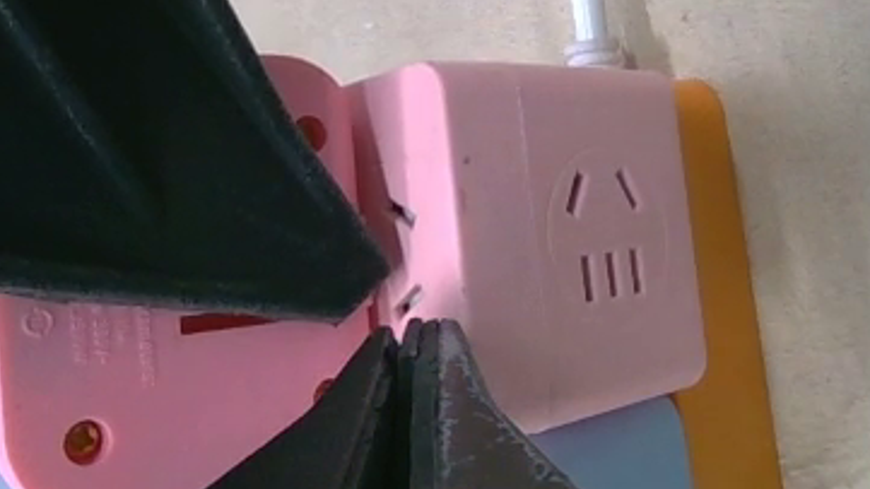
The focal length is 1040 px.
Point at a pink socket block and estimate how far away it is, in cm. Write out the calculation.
Location: (519, 157)
Edges: (506, 66), (551, 424)
Size in the image = sqrt((551 - 506)^2 + (424 - 66)^2) = 361 px
True size: about 5.9 cm
Distance = focal length * true size / size in the image = 1040 * 5.9 / 361 = 17.0 cm
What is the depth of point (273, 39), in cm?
35.9
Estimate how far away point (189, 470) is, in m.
0.146
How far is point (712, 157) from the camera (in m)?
0.215
